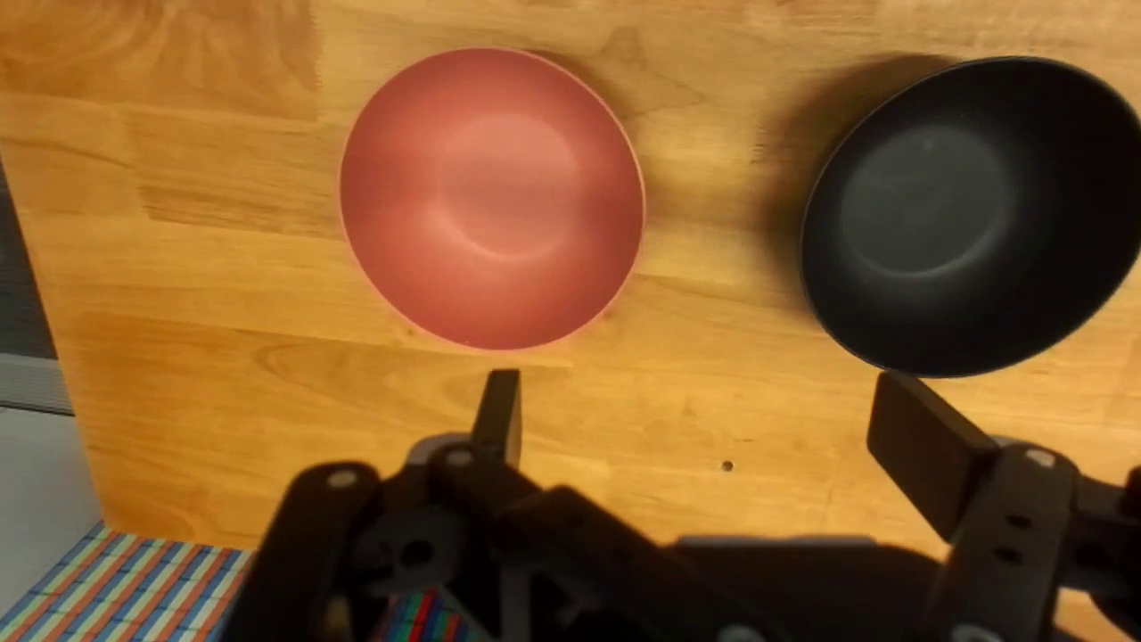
[request] When the black bowl near (972, 230) is dragged toward the photo's centre, which side of it leads, right or left?
[reply] left
[request] Which side border of the image, left or right, has less space between it and the black bowl near (972, 230)?
[reply] right
